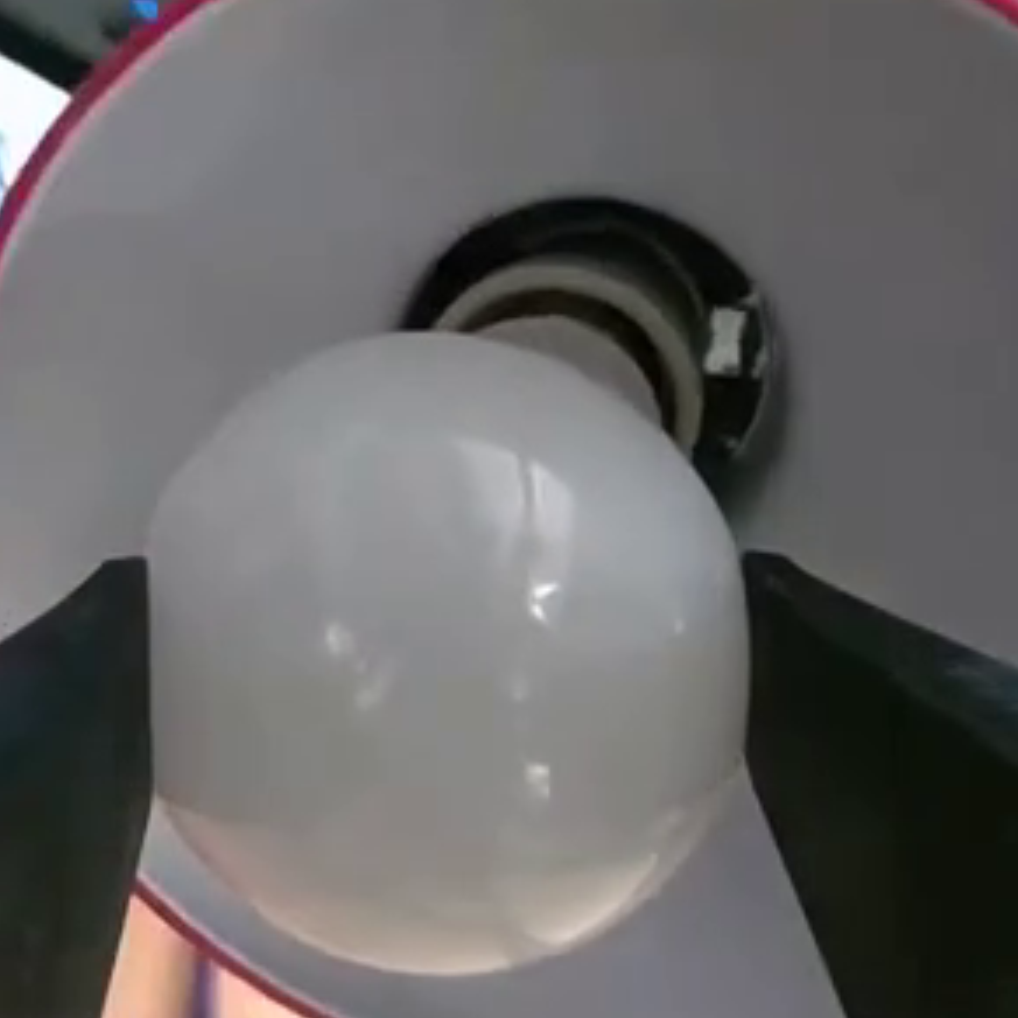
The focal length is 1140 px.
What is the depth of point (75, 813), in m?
0.08
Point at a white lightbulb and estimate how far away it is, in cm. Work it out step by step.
Location: (446, 554)
Edge pixels: (439, 336), (459, 972)
Size in the image = sqrt((459 - 439)^2 + (972 - 336)^2) = 636 px
True size: about 5.6 cm
Distance = focal length * true size / size in the image = 1140 * 5.6 / 636 = 10.0 cm
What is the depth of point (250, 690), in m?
0.10
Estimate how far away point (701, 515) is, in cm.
10.1
